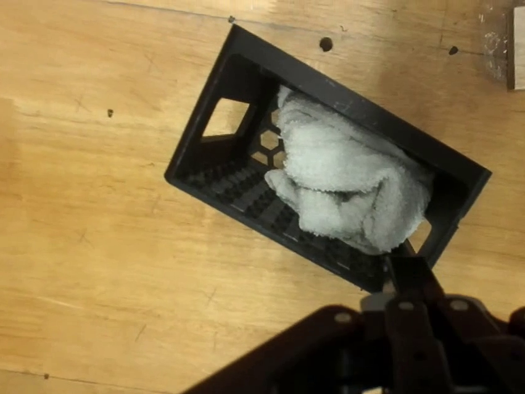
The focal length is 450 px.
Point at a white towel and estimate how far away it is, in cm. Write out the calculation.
Location: (348, 167)
Opposite edges: (286, 154), (420, 222)
Size in pixels = √((420 − 286)² + (222 − 154)²) = 150 px
Physical size ≈ 8.3 cm
Depth = focal length × physical size / size in pixels = 450 × 8.3 / 150 = 24.9 cm
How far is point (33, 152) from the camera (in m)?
0.348
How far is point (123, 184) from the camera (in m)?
0.351
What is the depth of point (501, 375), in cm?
9.1
